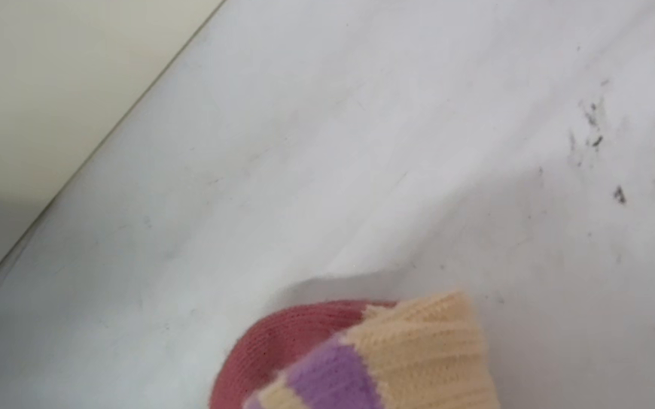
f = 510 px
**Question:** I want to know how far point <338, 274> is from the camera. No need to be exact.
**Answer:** 142 mm

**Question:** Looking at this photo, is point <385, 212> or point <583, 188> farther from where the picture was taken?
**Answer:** Point <385, 212>

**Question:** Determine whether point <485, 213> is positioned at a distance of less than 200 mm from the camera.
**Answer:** Yes

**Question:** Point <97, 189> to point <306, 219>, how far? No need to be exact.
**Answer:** 92 mm

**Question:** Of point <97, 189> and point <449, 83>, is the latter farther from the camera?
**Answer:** No

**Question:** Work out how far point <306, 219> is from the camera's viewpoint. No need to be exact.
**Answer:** 151 mm

